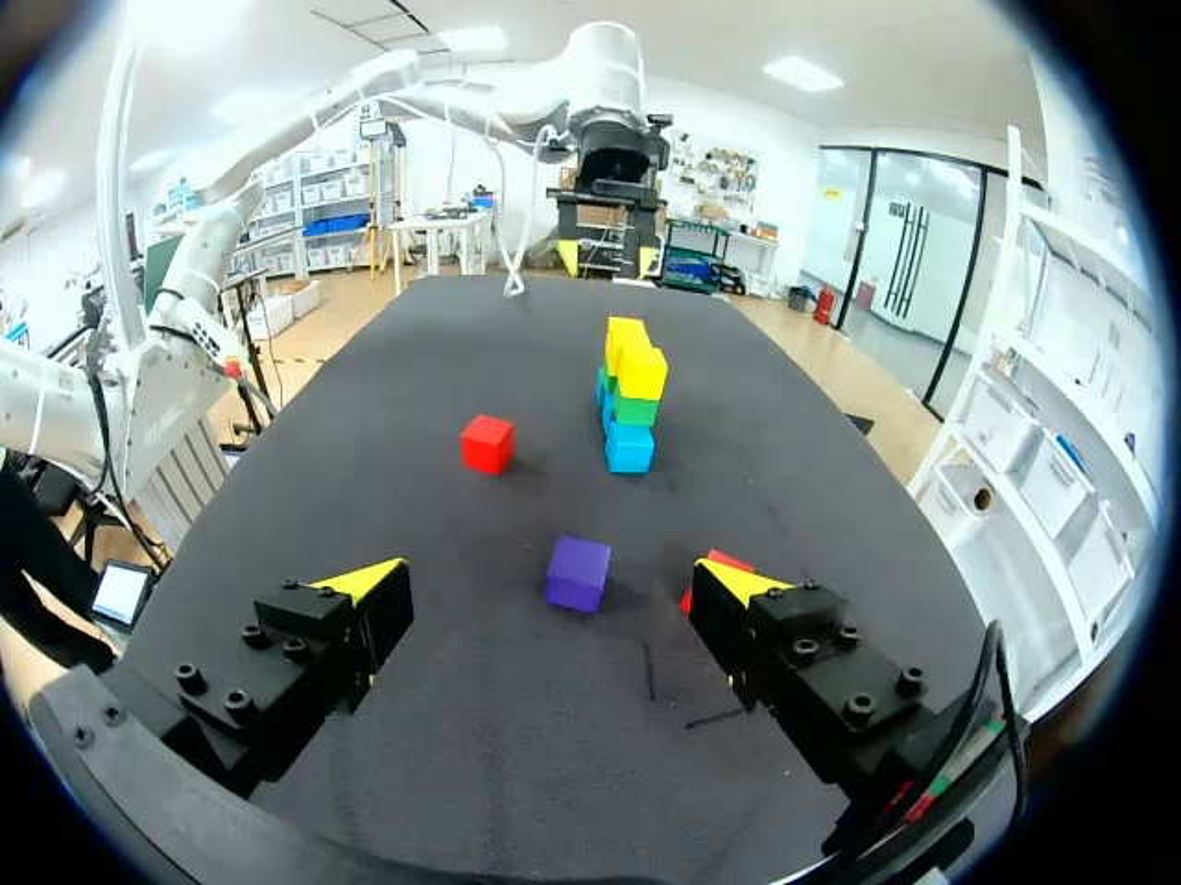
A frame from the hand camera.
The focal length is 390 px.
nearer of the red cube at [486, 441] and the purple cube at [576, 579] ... the purple cube
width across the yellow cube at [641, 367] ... 3.4 cm
